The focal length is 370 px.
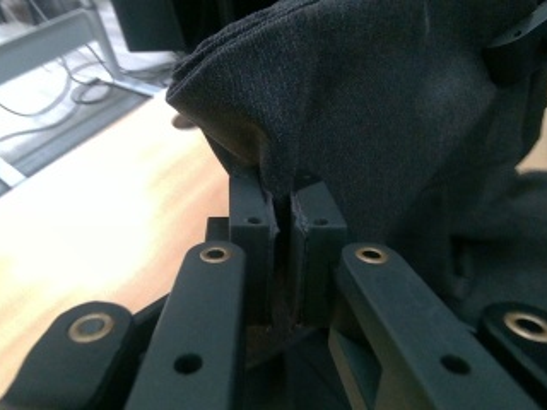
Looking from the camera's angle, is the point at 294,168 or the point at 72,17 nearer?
the point at 294,168

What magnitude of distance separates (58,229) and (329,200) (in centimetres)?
31.0

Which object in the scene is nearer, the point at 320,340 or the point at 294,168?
the point at 294,168

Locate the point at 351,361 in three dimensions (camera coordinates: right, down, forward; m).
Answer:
(0.015, 0.031, 0.074)

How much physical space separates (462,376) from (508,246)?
0.852 feet

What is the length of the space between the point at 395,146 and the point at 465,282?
144 millimetres

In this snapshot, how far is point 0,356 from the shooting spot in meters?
0.24

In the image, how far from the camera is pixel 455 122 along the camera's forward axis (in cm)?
16.6

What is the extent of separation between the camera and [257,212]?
91mm

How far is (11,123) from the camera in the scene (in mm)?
1767

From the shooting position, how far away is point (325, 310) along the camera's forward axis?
9.0 cm

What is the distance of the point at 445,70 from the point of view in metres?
0.16

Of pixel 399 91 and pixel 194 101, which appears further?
pixel 399 91

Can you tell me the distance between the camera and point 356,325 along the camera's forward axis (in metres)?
0.07

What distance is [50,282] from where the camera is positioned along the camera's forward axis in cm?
28.3

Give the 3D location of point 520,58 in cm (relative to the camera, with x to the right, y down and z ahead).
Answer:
(10.7, -6.4, 16.8)

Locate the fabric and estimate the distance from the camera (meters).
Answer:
[363,110], 0.137 meters

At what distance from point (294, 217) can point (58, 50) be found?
6.807 ft
